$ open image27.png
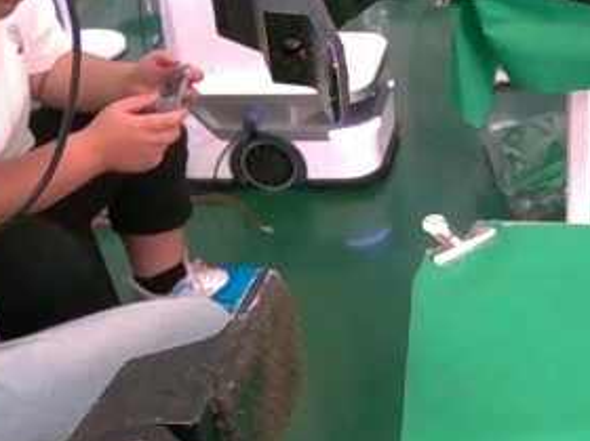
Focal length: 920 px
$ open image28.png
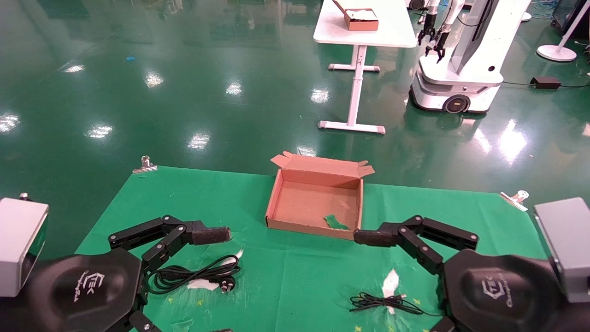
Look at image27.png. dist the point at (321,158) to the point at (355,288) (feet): 1.5
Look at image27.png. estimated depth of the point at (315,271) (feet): 7.4
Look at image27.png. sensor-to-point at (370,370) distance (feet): 6.4
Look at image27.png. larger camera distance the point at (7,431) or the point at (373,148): point at (373,148)
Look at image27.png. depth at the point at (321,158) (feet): 8.2
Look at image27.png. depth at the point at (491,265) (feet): 2.8
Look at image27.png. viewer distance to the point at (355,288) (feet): 7.2
